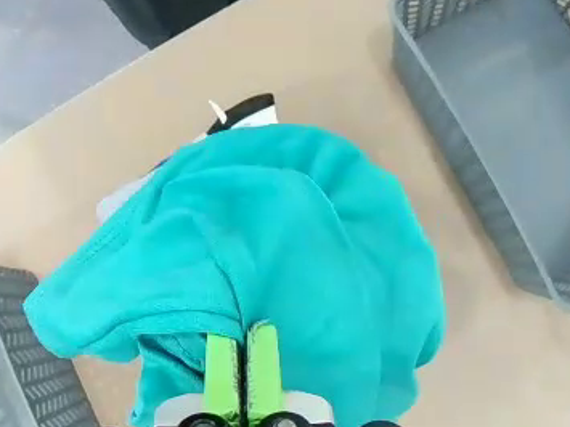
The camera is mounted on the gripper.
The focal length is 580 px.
How far is the spot at pixel [492, 195] from where the picture was taken?
(1) 84.9 cm (2) 25.3 cm (3) 46.4 cm (4) 155.4 cm
=> 3
Has the spot at pixel [294, 4] got more than 100 cm of space between it and the camera?
(1) Yes (2) No
=> 2
How far is the spot at pixel [177, 39] located from the spot at pixel [127, 381]?
(1) 18.1 cm (2) 36.8 cm
=> 2
Quick check: how far is the spot at pixel [294, 4] from the spot at pixel [411, 137]?
(1) 41.5 cm (2) 18.9 cm (3) 28.0 cm
=> 2
What distance separates the spot at pixel [119, 402] from the camera?
(1) 90.2 cm (2) 143.2 cm (3) 56.8 cm
=> 3
